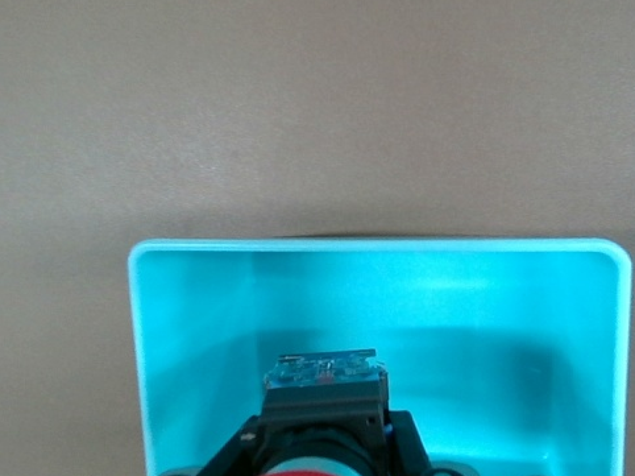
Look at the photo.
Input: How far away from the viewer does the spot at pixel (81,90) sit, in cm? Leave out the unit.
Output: 23.9
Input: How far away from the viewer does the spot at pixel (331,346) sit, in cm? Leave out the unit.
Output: 21.4
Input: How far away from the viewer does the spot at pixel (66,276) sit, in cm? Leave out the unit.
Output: 25.2
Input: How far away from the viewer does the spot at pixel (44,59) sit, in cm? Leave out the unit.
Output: 24.3
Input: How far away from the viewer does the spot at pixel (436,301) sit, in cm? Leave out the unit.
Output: 19.8
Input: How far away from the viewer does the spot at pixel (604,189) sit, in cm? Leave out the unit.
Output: 17.8
